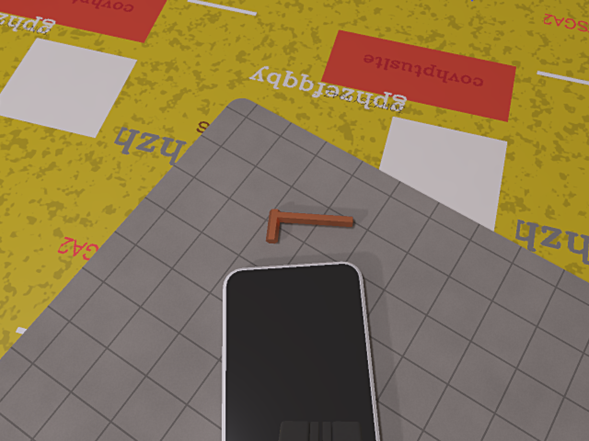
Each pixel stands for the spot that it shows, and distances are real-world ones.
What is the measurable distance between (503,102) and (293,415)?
0.792 ft

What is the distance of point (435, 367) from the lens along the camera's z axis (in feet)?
0.98

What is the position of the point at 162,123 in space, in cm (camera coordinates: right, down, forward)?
(-8.5, -6.3, 37.6)

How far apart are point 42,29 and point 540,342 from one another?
386 millimetres

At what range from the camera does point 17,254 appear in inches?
13.36

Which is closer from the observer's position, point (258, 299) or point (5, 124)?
point (258, 299)

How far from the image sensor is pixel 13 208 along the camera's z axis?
35.3cm

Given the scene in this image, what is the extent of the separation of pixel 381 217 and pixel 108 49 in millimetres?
225

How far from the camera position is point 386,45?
0.40 meters

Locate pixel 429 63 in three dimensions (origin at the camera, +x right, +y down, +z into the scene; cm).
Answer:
(9.3, -10.8, 39.0)

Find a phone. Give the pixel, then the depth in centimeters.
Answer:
(295, 350), 29.8 centimeters

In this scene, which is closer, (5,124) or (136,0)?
(5,124)

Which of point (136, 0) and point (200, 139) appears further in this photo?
point (136, 0)

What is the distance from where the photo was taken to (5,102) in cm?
38.9

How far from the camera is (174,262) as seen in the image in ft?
1.09

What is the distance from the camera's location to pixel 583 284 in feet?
1.03

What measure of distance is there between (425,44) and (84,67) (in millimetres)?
235

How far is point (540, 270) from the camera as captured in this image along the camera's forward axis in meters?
0.32

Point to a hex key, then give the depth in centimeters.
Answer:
[303,220], 33.5 centimeters
